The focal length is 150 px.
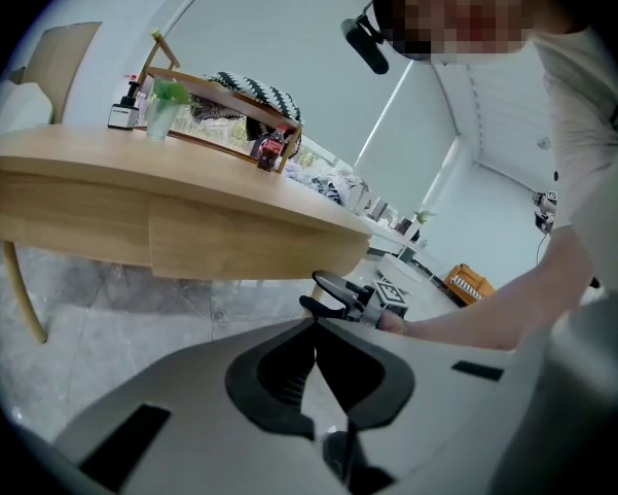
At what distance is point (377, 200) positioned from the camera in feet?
5.92

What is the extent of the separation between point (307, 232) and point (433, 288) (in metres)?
2.74

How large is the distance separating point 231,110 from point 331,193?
0.85 metres

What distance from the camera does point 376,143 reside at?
4.025ft

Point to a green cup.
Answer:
[165,105]

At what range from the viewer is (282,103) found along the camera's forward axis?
44.1 cm

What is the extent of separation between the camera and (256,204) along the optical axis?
0.15m

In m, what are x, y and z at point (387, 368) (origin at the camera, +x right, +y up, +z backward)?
(0.034, -0.054, -0.054)

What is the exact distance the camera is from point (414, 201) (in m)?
2.03

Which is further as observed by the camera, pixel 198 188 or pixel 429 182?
pixel 429 182

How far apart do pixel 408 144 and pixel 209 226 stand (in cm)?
207.7

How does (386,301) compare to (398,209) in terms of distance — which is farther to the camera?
(398,209)

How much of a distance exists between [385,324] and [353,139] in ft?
4.58

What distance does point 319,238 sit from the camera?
0.780ft

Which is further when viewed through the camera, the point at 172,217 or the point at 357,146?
the point at 357,146

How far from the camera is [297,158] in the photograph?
127.0cm

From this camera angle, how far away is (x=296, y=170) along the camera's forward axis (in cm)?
108.3

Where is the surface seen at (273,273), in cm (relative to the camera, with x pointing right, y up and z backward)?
(-5.6, -4.0, -23.9)
